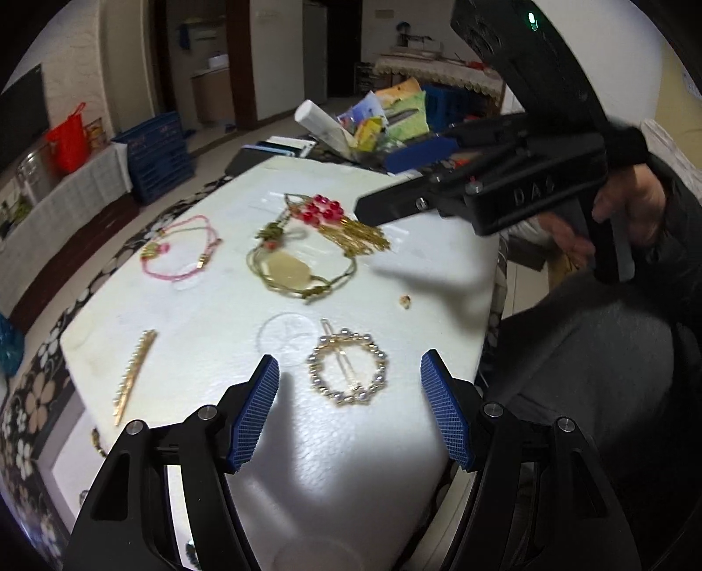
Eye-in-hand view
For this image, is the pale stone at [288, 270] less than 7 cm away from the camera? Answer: no
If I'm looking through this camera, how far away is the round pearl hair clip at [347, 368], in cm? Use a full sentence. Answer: The round pearl hair clip at [347, 368] has a depth from the camera of 13.3 cm.
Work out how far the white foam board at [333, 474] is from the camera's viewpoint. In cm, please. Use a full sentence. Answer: The z-distance from the camera to the white foam board at [333, 474] is 9.9 cm.
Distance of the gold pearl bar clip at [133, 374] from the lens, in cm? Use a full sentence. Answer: The gold pearl bar clip at [133, 374] appears at a camera distance of 12.0 cm.
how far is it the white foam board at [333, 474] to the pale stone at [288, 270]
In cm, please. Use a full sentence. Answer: Measured point to point, the white foam board at [333, 474] and the pale stone at [288, 270] are 12.2 cm apart.
